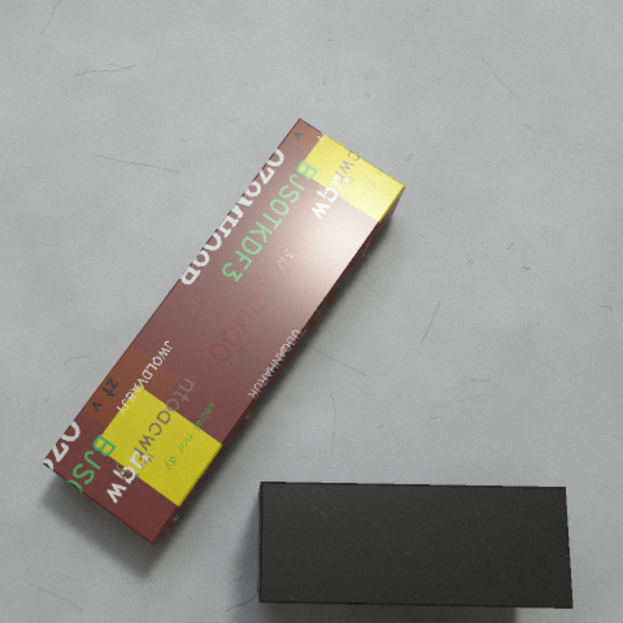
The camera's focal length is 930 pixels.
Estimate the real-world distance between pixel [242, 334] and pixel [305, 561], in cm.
9.4
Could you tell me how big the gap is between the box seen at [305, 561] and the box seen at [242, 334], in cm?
2.0
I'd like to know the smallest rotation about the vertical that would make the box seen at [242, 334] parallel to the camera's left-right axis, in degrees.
56
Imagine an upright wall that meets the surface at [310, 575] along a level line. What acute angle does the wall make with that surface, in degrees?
90
